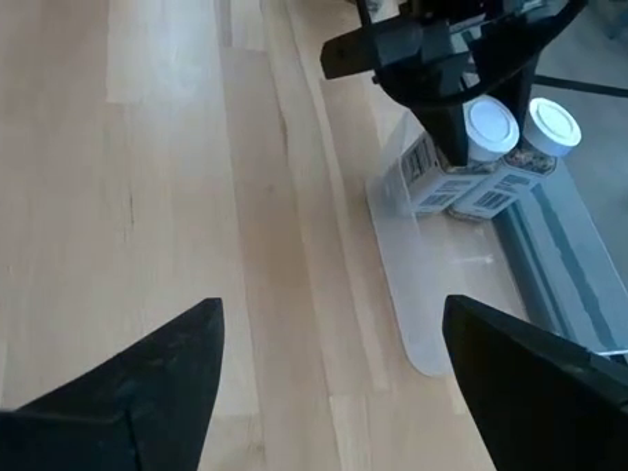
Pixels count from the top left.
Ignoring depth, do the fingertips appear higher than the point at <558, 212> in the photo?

no

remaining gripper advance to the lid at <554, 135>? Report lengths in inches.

8.7

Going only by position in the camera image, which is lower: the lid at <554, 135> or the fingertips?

the fingertips

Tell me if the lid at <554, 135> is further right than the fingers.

yes

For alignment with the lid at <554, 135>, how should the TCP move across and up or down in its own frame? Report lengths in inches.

right by 6.8; up by 0.9

